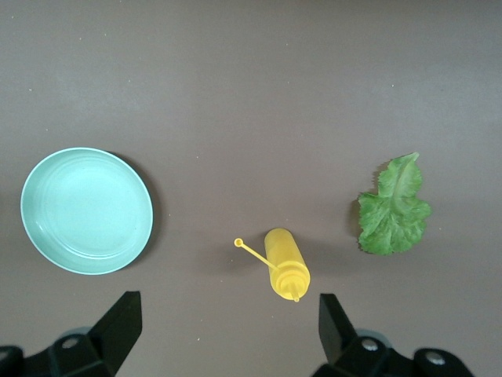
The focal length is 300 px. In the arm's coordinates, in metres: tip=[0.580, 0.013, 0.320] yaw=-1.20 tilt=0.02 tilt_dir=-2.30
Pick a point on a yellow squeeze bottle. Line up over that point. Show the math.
Yellow squeeze bottle: pixel (290, 275)
Going straight down, the gripper lands at: (242, 200)
Error right in the image ≈ 0.057 m
Error up in the image ≈ -0.063 m
Image right, in the arm's axes = (cos(yaw), sin(yaw)) = (cos(-1.20), sin(-1.20)) = (0.362, -0.932)
Image up, in the arm's axes = (-sin(yaw), cos(yaw)) = (0.932, 0.362)
Move = error right × image right + error up × image up = 0.057 × (0.362, -0.932) + (-0.063) × (0.932, 0.362) = (-0.038, -0.076) m
New position = tip + move = (0.580, 0.013) + (-0.038, -0.076) = (0.542, -0.063) m
Distance to move = √((-0.038)² + (-0.076)²) = 0.085 m
Lined up before moving (within 0.02 m)? 0.085 ≥ 0.02, so no
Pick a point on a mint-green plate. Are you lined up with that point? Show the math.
Mint-green plate: pixel (88, 212)
Going straight down, the gripper lands at: (242, 200)
Error right in the image ≈ -0.243 m
Error up in the image ≈ -0.016 m
Image right, in the arm's axes = (cos(yaw), sin(yaw)) = (cos(-1.20), sin(-1.20)) = (0.362, -0.932)
Image up, in the arm's axes = (-sin(yaw), cos(yaw)) = (0.932, 0.362)
Move = error right × image right + error up × image up = -0.243 × (0.362, -0.932) + (-0.016) × (0.932, 0.362) = (-0.103, 0.221) m
New position = tip + move = (0.580, 0.013) + (-0.103, 0.221) = (0.477, 0.234) m
Distance to move = √((-0.103)² + 0.221²) = 0.244 m
Lined up (within 0.02 m)? 0.244 ≥ 0.02, so no
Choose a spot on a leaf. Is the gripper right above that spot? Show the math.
Leaf: pixel (393, 215)
Going straight down, the gripper lands at: (242, 200)
Error right in the image ≈ 0.238 m
Error up in the image ≈ -0.025 m
Image right, in the arm's axes = (cos(yaw), sin(yaw)) = (cos(-1.20), sin(-1.20)) = (0.362, -0.932)
Image up, in the arm's axes = (-sin(yaw), cos(yaw)) = (0.932, 0.362)
Move = error right × image right + error up × image up = 0.238 × (0.362, -0.932) + (-0.025) × (0.932, 0.362) = (0.063, -0.231) m
New position = tip + move = (0.580, 0.013) + (0.063, -0.231) = (0.643, -0.218) m
Distance to move = √(0.063² + (-0.231)²) = 0.239 m
Lined up (within 0.02 m)? 0.239 ≥ 0.02, so no
